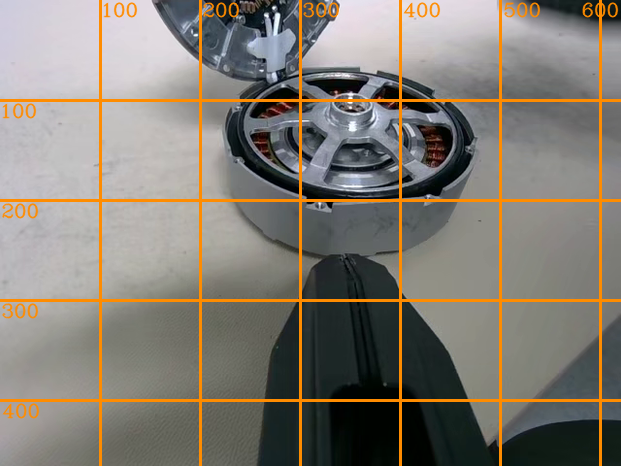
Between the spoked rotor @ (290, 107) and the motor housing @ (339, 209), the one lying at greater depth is the spoked rotor.
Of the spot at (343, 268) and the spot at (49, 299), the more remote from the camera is the spot at (49, 299).
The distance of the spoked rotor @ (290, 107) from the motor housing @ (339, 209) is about 6.7 centimetres.
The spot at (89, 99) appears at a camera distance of 20.6 centimetres.
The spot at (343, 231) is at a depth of 12.4 centimetres.
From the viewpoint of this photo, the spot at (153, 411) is 10.2 centimetres away.
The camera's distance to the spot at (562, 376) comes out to 11.1 centimetres.
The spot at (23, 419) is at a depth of 10.1 centimetres.
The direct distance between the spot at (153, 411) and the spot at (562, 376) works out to 11.7 centimetres.
